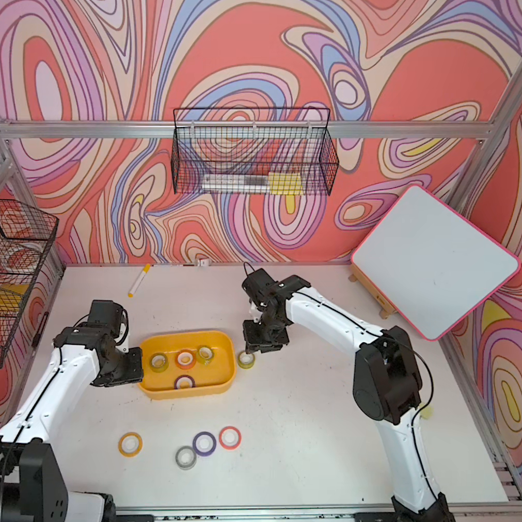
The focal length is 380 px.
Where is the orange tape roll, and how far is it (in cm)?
(130, 444), 86.8 cm
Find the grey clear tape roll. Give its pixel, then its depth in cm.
(185, 457), 84.5 cm
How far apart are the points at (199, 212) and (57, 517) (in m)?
0.855
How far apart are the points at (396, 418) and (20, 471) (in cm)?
51.4
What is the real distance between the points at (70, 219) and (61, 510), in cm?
87.6
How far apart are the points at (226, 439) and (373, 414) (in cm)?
39.0
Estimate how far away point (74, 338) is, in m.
0.602
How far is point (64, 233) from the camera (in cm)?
116.7
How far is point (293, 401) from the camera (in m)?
0.934
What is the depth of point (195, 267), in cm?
122.6
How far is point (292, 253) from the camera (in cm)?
124.2
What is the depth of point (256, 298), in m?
0.814
